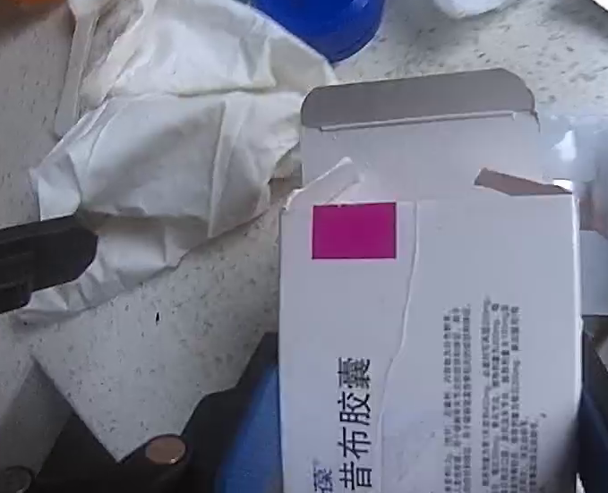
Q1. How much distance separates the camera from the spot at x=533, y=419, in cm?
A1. 8.5 cm

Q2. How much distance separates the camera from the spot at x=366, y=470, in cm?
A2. 9.2 cm

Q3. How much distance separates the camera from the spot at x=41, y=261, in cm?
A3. 14.0 cm

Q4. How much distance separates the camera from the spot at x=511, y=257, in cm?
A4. 9.0 cm

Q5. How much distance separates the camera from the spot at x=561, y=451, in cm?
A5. 8.3 cm

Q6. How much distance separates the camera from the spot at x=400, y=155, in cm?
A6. 13.5 cm

